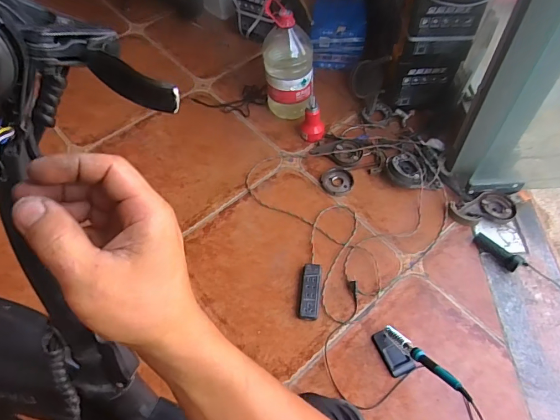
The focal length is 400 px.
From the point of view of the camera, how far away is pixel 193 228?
3.715 feet

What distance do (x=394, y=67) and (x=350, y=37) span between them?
0.676 feet

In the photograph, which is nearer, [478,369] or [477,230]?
[478,369]

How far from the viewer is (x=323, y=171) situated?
1.197 meters

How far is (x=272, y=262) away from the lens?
104.2cm

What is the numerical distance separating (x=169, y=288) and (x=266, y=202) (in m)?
0.930

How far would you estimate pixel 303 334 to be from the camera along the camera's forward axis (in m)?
0.952

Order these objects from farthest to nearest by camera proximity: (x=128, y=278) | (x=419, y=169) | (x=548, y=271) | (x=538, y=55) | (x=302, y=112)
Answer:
(x=302, y=112) → (x=419, y=169) → (x=548, y=271) → (x=538, y=55) → (x=128, y=278)

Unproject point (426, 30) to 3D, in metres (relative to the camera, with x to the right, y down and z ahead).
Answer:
(0.402, -0.492, 1.074)

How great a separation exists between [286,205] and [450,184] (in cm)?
47.6

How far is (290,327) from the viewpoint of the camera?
96.3 cm

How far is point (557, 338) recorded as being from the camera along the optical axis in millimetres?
898

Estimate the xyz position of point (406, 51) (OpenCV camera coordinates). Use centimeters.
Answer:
(36.8, -46.0, 114.2)

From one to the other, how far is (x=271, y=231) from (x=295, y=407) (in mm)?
829

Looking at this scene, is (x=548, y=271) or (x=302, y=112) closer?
(x=548, y=271)

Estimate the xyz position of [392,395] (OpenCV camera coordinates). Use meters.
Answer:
(0.248, 0.406, 0.864)

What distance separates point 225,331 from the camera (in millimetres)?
948

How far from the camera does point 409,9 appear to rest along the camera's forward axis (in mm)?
1058

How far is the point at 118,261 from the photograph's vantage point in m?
0.218

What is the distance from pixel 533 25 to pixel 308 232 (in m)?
0.679

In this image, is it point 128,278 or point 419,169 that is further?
point 419,169

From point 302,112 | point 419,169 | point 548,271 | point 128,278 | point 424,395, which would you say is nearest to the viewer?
point 128,278

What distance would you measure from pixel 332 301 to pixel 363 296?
7.9cm
